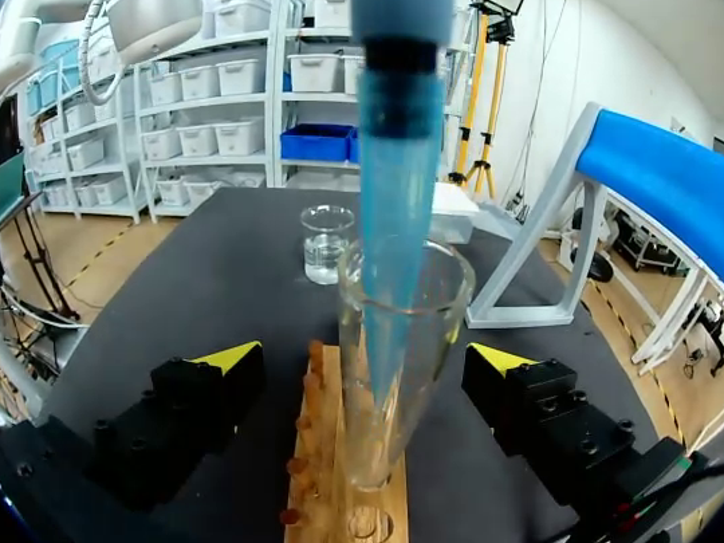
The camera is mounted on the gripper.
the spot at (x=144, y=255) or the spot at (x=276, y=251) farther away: spot at (x=144, y=255)
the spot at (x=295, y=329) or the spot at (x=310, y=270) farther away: spot at (x=310, y=270)
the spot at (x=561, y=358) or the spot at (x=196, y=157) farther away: spot at (x=196, y=157)
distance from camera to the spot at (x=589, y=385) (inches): 9
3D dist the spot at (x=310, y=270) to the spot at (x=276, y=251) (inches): 3
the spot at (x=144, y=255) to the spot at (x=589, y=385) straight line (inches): 89
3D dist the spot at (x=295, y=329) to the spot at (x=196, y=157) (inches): 76
